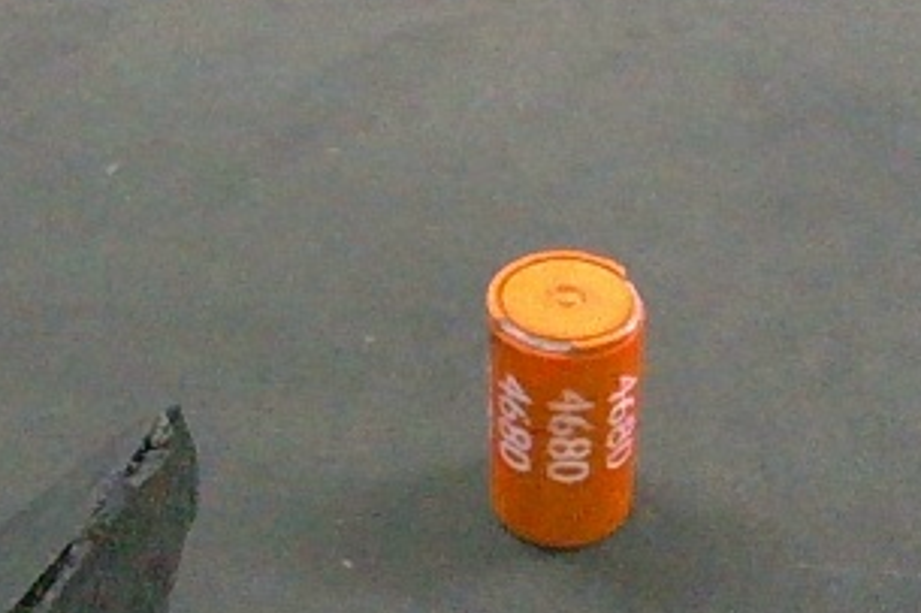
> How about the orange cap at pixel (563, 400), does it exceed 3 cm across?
Yes
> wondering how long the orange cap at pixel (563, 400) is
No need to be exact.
~9 cm
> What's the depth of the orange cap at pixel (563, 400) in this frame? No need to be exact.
~34 cm
